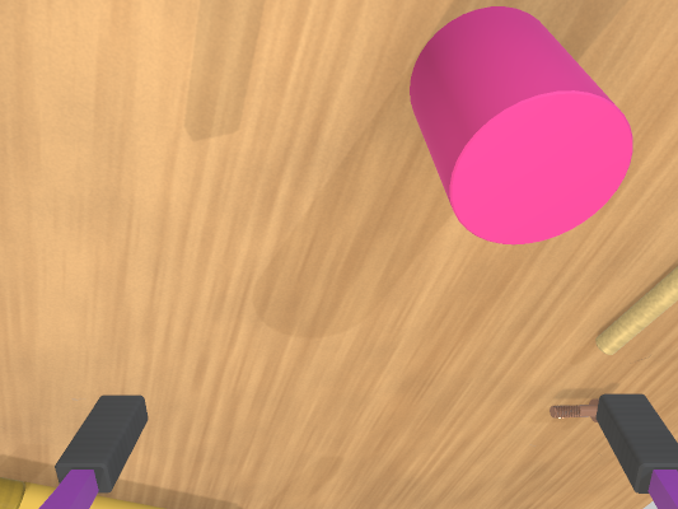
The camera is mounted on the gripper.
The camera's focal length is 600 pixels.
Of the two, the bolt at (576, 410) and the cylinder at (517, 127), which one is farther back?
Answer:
The bolt
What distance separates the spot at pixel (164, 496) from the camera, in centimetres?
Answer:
25.9 centimetres
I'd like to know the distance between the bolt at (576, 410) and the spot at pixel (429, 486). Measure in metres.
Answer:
0.083 metres
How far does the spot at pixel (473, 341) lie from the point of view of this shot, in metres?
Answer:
0.209 metres
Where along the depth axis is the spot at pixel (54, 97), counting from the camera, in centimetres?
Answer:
13.1 centimetres
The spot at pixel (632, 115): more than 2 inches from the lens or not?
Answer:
Yes
